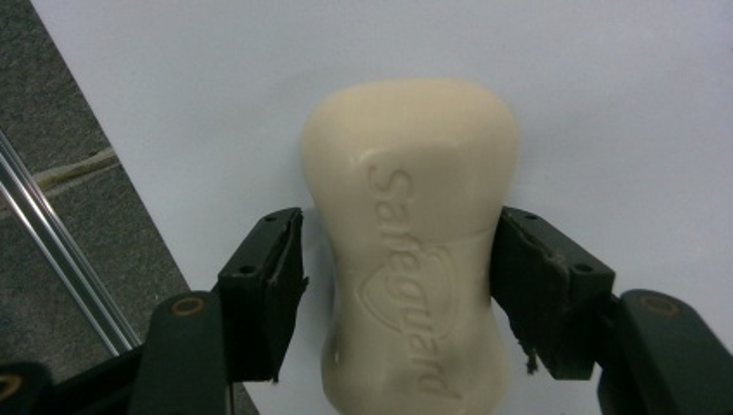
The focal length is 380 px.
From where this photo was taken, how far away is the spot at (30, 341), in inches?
37.3 inches
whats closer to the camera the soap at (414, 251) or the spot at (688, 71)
the soap at (414, 251)
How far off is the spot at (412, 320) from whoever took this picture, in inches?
3.3 inches
